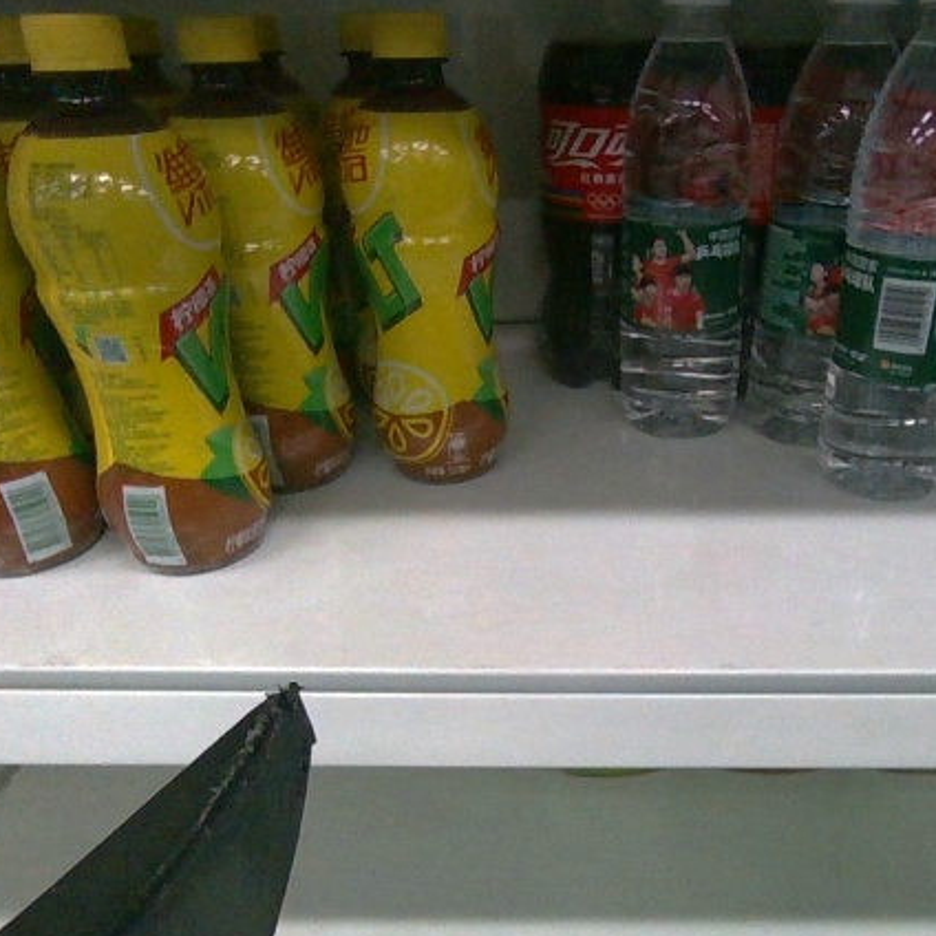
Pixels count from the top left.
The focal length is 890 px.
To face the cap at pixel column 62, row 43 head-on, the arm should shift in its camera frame up.
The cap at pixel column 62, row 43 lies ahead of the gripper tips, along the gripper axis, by 245 millimeters.
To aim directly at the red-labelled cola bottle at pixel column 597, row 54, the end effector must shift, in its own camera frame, up.
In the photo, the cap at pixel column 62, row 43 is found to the left of the gripper.
